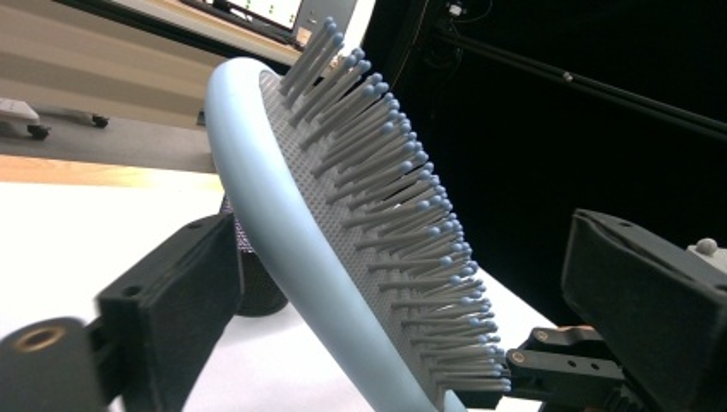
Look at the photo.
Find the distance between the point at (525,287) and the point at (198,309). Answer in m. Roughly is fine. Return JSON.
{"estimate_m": 1.3}
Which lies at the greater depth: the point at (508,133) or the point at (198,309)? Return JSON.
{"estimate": "point at (508,133)"}
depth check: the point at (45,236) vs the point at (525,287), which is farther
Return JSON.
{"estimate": "point at (525,287)"}
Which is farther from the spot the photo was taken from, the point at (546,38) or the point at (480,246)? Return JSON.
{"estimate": "point at (480,246)"}
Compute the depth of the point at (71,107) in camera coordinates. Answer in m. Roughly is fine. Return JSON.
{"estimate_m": 1.2}
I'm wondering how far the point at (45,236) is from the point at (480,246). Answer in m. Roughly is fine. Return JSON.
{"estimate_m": 1.3}
